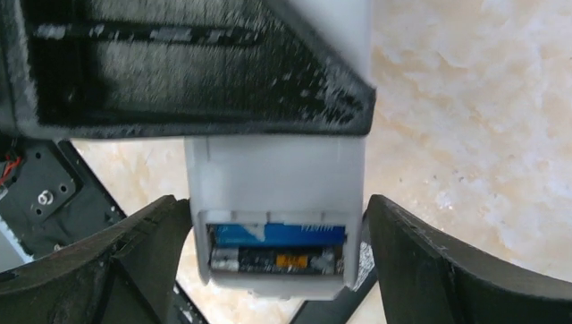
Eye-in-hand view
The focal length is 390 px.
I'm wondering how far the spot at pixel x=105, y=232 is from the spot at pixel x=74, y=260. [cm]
1.7
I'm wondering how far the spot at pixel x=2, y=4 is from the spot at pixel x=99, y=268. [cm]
5.7
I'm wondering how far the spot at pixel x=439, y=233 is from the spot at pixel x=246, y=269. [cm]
6.2
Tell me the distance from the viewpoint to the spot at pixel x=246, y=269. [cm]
12.9
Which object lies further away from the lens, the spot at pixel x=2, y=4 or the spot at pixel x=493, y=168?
spot at pixel x=493, y=168
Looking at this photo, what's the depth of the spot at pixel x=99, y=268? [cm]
8.2
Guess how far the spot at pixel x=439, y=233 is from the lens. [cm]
10.3
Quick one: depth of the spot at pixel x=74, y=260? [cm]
8.3
